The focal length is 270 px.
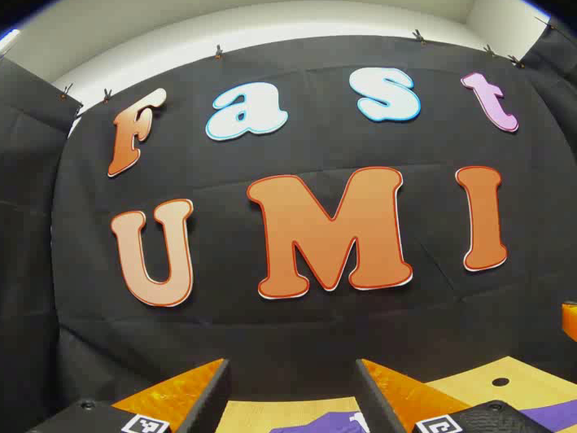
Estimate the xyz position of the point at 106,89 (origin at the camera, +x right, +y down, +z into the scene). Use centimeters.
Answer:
(-82.8, -71.5, 84.4)

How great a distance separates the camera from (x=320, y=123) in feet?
2.16

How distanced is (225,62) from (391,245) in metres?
0.86

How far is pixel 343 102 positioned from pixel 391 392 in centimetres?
73.2

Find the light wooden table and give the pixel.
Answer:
(526, 382)

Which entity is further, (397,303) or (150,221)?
(150,221)

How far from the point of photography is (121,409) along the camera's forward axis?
58 millimetres

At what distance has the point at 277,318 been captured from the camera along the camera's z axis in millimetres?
617

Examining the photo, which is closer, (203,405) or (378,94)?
(203,405)

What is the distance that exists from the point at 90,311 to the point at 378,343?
953mm

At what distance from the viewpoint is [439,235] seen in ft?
1.87

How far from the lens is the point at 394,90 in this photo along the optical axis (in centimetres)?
63.7

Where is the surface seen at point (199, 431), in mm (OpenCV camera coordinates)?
(-38, 98, 66)

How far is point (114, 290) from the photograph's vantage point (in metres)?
0.68

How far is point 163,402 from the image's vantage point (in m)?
0.08

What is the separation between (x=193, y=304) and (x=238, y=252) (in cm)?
21.5

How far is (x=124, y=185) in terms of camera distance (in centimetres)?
72.8

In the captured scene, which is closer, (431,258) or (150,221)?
(431,258)
